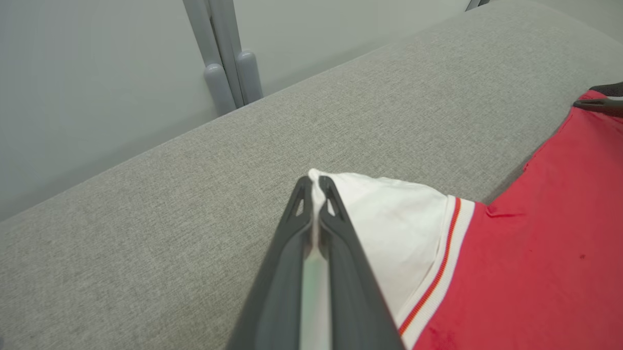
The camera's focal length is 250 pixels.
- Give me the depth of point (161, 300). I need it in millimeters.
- Roughly 143 mm.
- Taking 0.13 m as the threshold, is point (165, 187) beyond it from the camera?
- Yes.
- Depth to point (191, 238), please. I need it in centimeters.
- Roughly 16.3 cm.
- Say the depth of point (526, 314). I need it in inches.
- Roughly 5.5 in.
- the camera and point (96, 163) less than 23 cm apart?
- No.
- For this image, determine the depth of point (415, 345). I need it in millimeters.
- Roughly 131 mm.
